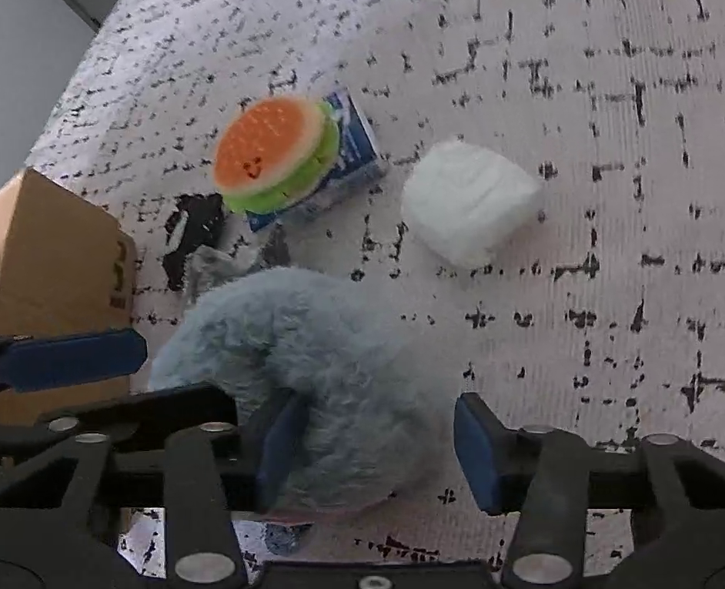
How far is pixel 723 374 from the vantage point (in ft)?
0.526

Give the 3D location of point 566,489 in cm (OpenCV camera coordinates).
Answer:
(2.9, 2.8, 7.6)

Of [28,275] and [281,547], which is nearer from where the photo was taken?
[281,547]

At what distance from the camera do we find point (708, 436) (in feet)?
0.508

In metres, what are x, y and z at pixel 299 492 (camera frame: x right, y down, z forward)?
(-0.018, 0.056, 0.155)

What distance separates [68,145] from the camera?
0.492 m

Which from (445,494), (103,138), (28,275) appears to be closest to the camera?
(445,494)

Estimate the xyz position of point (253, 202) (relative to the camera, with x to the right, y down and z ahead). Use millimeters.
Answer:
(-48, -40, 248)

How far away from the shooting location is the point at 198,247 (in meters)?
0.290

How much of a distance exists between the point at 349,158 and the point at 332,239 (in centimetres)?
3.8

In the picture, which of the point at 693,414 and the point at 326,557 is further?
the point at 326,557

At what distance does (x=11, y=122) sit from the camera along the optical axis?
1.332 meters

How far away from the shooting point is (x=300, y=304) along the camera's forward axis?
6.05 inches

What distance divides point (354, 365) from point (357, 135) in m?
0.137

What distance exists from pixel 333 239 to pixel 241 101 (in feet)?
0.508

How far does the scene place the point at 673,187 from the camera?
193 millimetres

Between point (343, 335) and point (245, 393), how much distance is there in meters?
0.031

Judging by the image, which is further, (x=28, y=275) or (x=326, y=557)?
(x=28, y=275)

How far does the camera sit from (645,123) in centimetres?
20.8

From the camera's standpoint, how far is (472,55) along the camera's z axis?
0.272 metres

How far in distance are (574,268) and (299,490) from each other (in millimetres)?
123

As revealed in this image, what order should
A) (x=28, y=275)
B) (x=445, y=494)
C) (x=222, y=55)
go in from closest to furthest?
(x=445, y=494), (x=28, y=275), (x=222, y=55)

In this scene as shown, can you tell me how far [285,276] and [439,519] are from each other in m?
0.098
